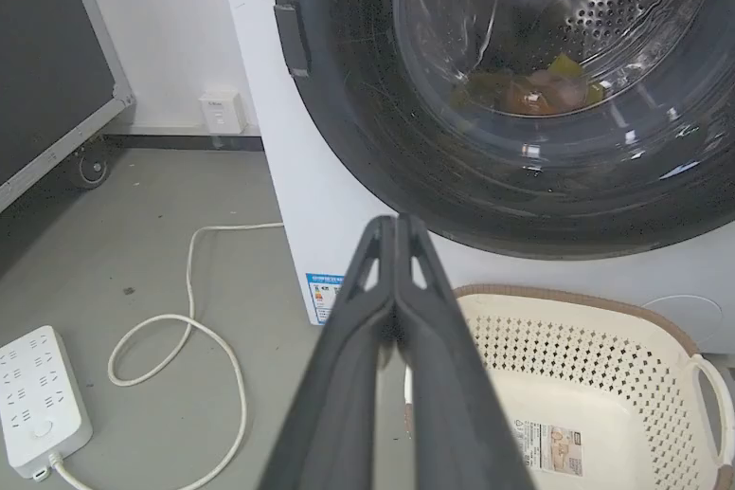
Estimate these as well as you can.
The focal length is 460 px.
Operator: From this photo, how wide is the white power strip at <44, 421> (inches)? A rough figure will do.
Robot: Around 4 inches, I'd say.
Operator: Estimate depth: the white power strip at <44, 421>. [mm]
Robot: 605 millimeters.
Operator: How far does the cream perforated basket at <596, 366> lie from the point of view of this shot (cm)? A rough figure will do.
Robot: That's 60 centimeters.
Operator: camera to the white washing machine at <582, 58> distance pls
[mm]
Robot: 441 millimeters or so.
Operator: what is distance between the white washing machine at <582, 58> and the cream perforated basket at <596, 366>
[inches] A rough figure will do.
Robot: It comes to 15 inches.
